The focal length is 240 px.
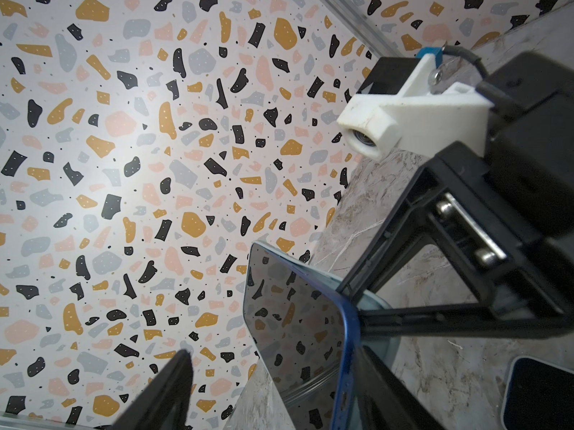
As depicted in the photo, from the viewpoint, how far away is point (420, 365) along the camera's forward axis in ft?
1.099

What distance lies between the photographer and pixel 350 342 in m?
0.098

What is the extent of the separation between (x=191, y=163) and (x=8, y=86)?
0.367 m

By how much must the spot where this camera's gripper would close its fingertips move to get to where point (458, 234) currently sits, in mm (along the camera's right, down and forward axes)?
(71, -47, 3)

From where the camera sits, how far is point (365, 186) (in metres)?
0.625

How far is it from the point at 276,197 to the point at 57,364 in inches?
26.04

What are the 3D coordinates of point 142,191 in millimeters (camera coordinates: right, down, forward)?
(-347, -52, 558)

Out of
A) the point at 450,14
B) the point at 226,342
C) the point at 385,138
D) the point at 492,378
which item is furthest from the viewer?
the point at 226,342

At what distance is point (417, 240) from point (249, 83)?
0.596 meters

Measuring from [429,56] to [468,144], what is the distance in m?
0.057

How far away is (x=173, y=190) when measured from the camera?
58.0 centimetres

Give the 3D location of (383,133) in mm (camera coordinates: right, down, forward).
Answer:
(53, -42, 139)

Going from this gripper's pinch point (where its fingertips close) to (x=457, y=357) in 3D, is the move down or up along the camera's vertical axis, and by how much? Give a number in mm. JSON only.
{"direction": "down", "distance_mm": 112}

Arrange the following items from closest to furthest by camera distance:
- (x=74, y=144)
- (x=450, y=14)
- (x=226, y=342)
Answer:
(x=74, y=144)
(x=450, y=14)
(x=226, y=342)

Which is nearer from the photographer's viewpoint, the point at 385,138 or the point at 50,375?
the point at 385,138

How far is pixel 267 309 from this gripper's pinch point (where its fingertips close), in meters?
0.073

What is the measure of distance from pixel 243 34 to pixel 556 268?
2.220 feet

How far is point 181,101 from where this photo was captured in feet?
1.830

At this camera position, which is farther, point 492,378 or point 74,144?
point 74,144

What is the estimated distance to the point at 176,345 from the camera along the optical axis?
2.062 ft

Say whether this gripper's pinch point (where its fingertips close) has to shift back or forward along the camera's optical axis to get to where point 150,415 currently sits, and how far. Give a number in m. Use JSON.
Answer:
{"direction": "back", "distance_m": 0.035}

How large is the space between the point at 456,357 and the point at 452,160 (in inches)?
12.40

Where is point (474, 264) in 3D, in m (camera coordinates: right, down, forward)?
(0.067, 0.017, 0.090)

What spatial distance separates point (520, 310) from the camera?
0.257 ft

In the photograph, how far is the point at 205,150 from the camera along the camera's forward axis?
23.28 inches

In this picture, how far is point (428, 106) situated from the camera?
11.9 centimetres

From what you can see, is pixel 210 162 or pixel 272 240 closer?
pixel 210 162
